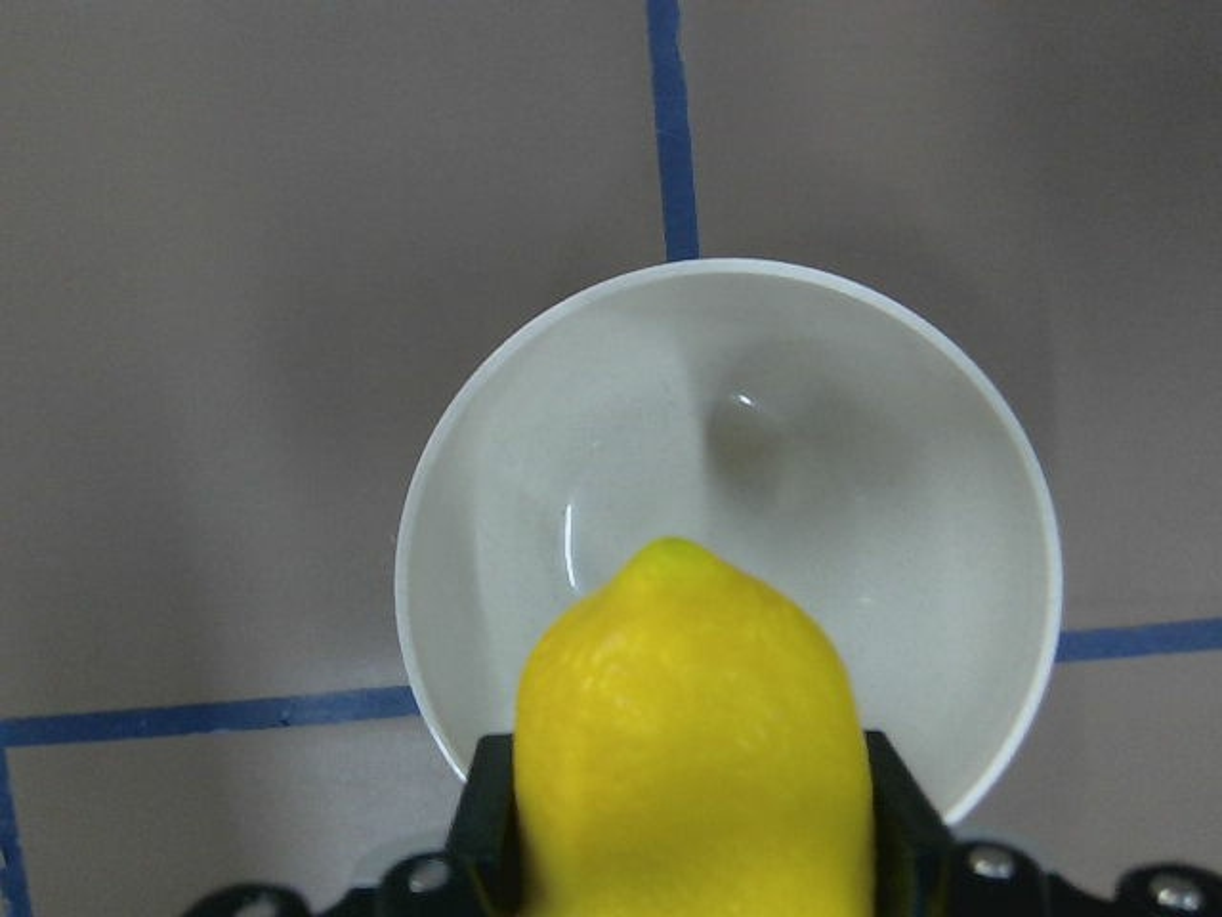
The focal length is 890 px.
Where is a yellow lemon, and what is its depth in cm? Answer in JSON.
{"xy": [694, 765], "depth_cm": 12.4}
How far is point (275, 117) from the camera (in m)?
0.243
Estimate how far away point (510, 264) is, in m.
0.244
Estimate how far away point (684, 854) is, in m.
0.120
